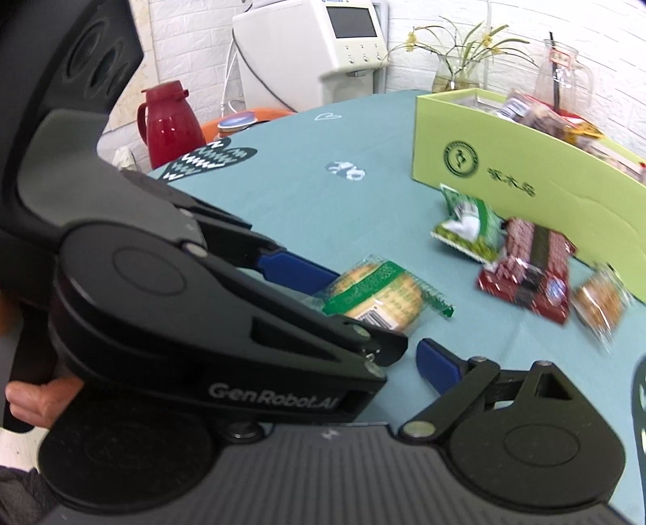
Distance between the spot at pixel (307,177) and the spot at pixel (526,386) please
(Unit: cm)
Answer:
28.8
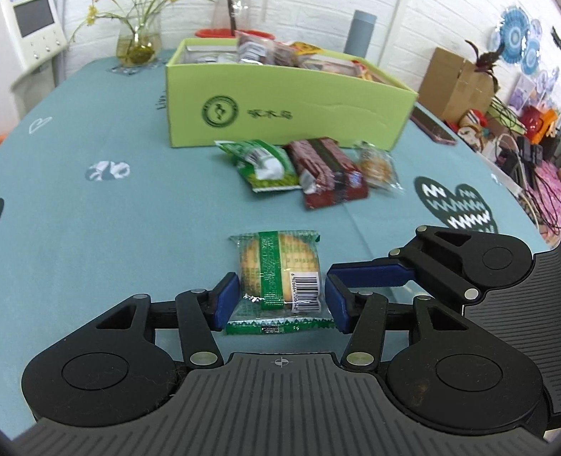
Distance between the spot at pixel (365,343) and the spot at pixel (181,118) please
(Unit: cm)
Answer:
24.4
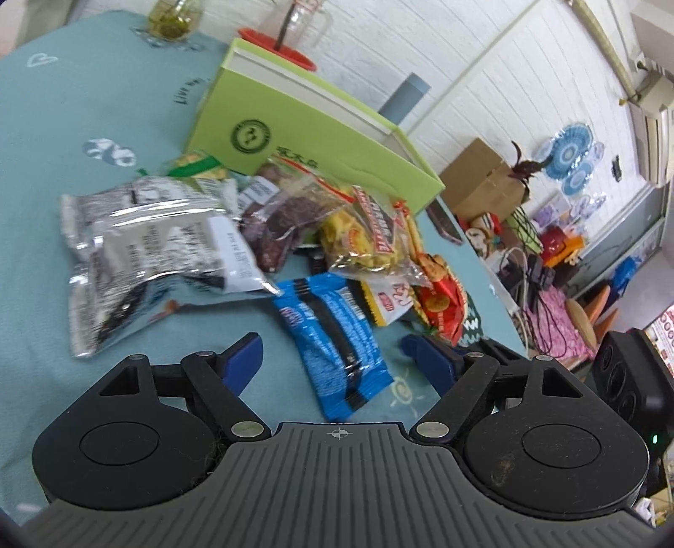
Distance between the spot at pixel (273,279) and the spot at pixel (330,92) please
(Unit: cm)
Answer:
29.5
